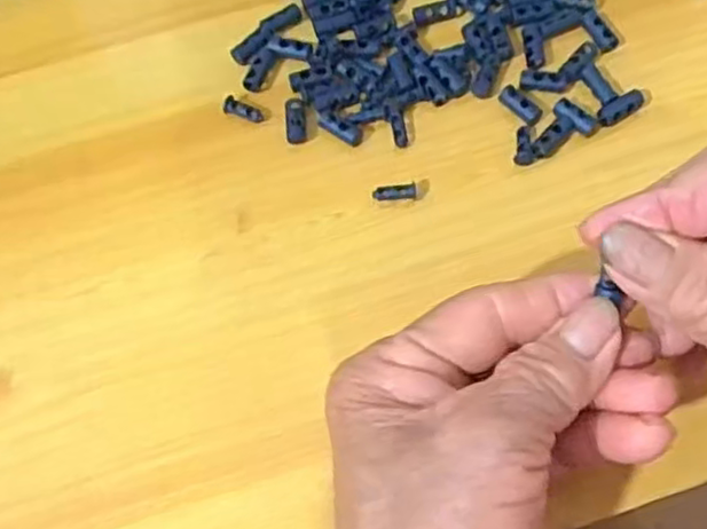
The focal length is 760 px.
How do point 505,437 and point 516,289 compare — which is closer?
point 505,437

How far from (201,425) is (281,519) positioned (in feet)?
0.14

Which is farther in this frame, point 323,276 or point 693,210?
point 323,276

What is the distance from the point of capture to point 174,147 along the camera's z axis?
1.014ft

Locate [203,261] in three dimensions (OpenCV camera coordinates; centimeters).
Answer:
(-5.6, -0.1, 28.8)

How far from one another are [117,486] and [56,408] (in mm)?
39

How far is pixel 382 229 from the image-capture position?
0.29m

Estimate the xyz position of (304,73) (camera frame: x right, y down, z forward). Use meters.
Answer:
(-0.020, -0.078, 0.313)

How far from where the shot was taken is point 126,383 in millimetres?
272

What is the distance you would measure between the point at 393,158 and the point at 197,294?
0.09 metres

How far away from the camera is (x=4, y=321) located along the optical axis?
287mm

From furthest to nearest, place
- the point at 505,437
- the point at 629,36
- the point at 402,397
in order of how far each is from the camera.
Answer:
the point at 629,36
the point at 402,397
the point at 505,437

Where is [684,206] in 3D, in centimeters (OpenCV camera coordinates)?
(8.7, -1.5, 19.8)

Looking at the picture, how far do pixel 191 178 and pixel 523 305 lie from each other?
0.487ft

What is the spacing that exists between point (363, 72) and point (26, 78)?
0.480ft

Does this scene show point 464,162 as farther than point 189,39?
No

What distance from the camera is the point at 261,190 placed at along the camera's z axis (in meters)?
0.30

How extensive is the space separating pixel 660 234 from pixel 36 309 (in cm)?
21.9

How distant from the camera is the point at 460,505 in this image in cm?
17.7

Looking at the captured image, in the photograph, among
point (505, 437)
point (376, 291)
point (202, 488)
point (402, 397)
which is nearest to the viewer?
point (505, 437)

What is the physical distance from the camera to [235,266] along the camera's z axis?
287 mm

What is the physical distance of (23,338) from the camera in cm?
28.2

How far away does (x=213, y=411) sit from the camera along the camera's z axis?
10.42 inches
